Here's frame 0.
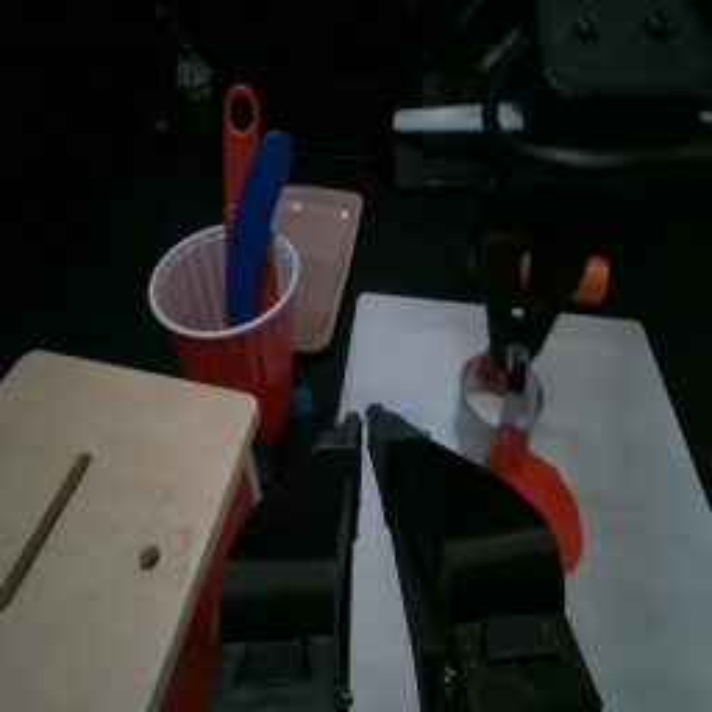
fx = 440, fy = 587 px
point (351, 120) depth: 62.8 centimetres
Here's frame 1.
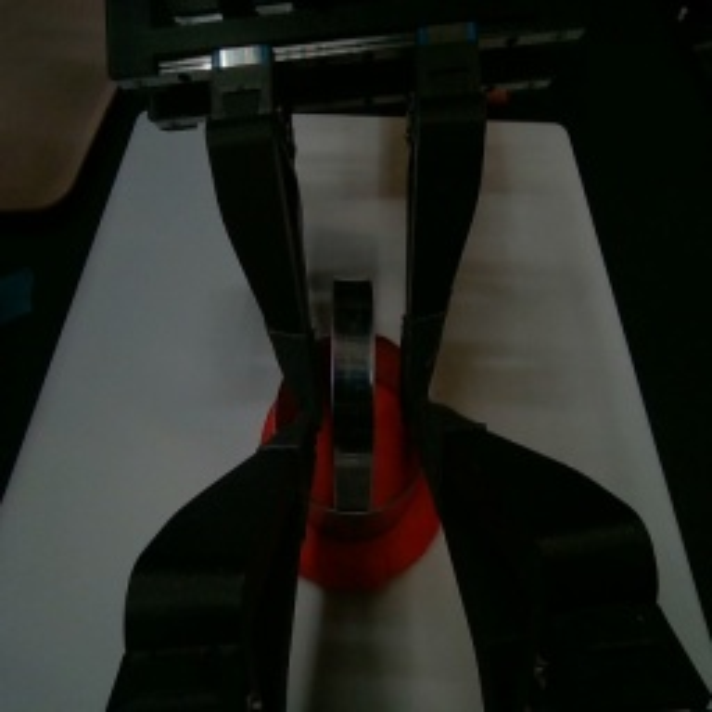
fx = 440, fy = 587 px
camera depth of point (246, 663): 7.1 centimetres
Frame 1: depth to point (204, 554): 7.4 centimetres
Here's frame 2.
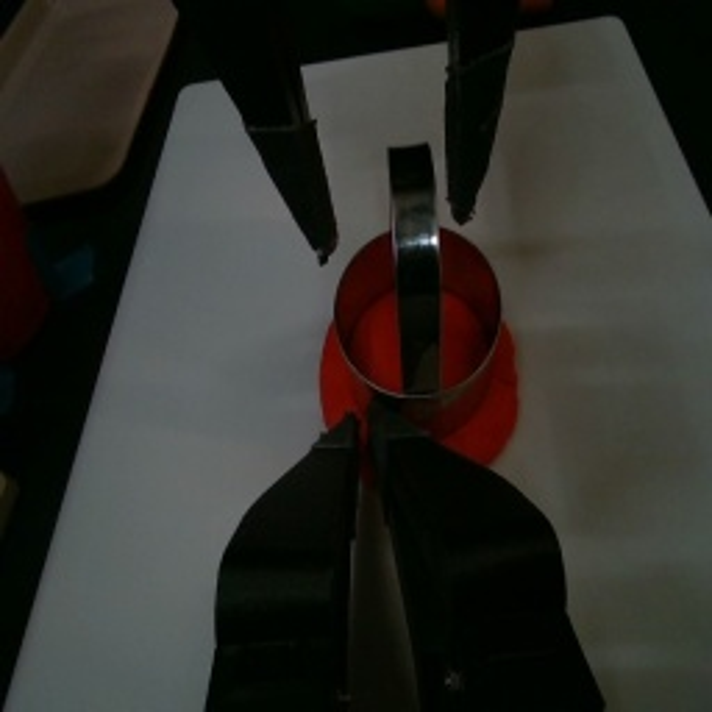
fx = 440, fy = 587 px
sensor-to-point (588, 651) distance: 12.8 centimetres
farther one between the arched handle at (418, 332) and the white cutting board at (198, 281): The white cutting board
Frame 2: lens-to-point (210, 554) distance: 15.5 centimetres
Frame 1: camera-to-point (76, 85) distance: 26.8 centimetres
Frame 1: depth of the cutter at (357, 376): 12.2 centimetres
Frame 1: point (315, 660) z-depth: 14.8 centimetres
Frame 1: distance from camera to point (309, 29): 11.9 centimetres
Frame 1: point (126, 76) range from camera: 12.0 centimetres
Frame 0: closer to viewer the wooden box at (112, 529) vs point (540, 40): Point (540, 40)
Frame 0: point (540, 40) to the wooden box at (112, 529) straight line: 22.5 centimetres
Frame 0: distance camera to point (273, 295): 31.6 centimetres
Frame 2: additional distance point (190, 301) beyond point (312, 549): 13.2 centimetres
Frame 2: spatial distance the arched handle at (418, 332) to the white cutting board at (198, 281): 13.5 centimetres
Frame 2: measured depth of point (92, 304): 21.6 centimetres
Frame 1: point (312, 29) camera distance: 11.9 centimetres
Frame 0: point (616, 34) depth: 15.2 centimetres
